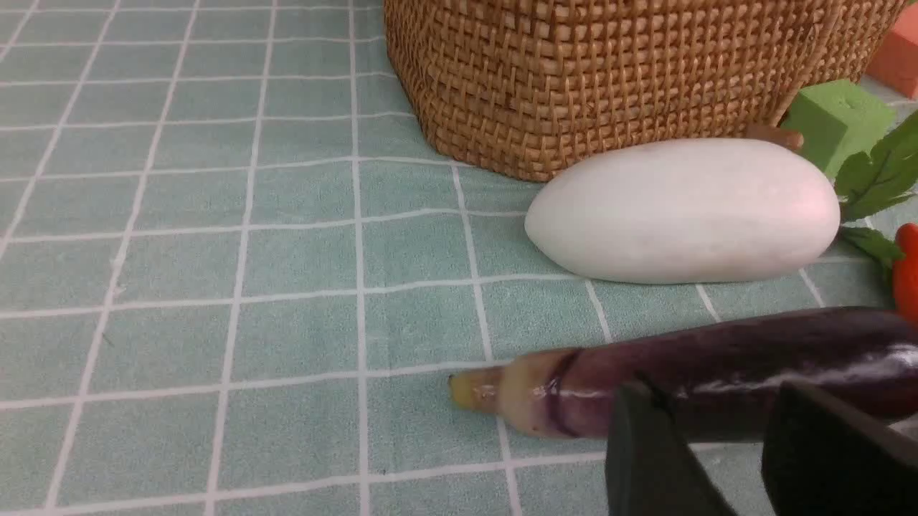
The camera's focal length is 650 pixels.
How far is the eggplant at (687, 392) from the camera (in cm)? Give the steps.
True size ~ 3.8 cm
Edge pixels: (680, 330), (694, 441)
Apparent size = sqrt((694 - 680)**2 + (441 - 330)**2) = 112 px
Depth = focal length * true size / apparent size = 650 * 3.8 / 112 = 22.1 cm
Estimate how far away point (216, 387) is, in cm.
23.0
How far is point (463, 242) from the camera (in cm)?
28.6
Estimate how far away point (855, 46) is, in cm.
32.3
